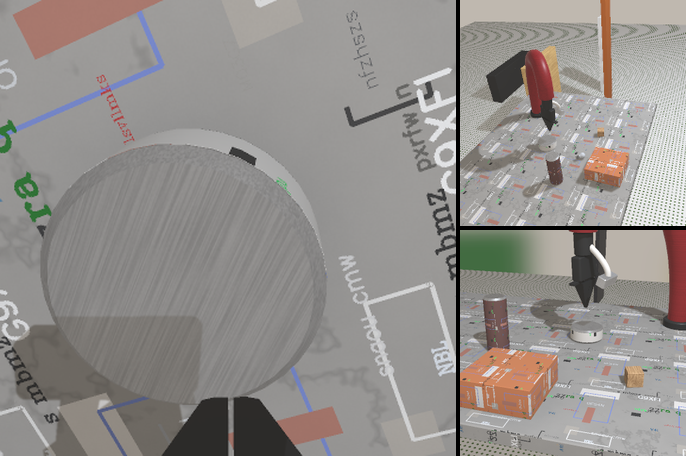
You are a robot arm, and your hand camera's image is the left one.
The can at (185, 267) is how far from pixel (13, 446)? 14.1 centimetres
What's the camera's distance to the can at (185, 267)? 13.6 centimetres
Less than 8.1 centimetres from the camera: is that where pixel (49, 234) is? no
